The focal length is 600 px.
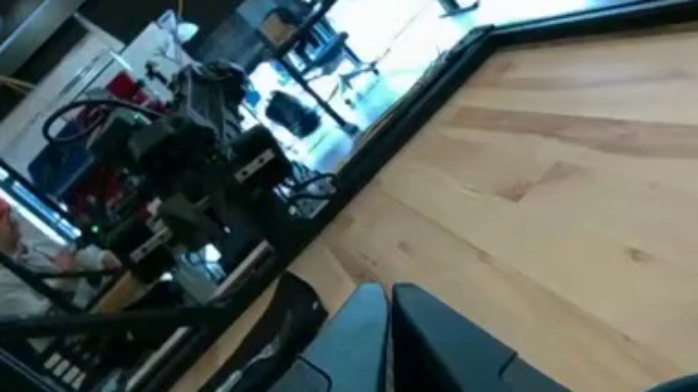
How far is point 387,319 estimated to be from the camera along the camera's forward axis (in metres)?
0.089

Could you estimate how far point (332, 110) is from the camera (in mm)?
4183

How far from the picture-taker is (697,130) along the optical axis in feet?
1.217

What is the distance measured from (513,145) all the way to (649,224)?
0.674 feet

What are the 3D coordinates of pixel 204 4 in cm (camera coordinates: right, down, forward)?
(-105.8, -139.8, 438.8)

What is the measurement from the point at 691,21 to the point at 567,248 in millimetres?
241

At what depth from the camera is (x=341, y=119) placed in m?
4.183

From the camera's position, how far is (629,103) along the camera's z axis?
1.474 ft

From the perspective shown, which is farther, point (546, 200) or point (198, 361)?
point (198, 361)

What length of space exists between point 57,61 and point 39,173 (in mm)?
833

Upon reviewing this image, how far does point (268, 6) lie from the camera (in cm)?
421.2

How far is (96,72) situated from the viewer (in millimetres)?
4393

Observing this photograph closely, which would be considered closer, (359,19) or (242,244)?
(242,244)

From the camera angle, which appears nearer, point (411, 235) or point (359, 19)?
point (411, 235)

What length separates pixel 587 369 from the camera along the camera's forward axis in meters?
0.297

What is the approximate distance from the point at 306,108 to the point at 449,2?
1.260 meters

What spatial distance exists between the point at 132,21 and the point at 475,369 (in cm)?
476.3

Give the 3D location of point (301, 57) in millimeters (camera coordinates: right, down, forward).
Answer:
(-334, -966, 4205)

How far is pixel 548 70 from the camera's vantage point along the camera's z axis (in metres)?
0.615

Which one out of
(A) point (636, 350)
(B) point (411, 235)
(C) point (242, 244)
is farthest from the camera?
(C) point (242, 244)

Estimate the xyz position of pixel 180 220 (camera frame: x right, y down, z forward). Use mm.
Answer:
(-157, 23, 555)

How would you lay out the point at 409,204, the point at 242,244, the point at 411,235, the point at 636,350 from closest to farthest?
the point at 636,350 → the point at 411,235 → the point at 409,204 → the point at 242,244

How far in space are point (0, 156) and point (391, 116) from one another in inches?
174.08
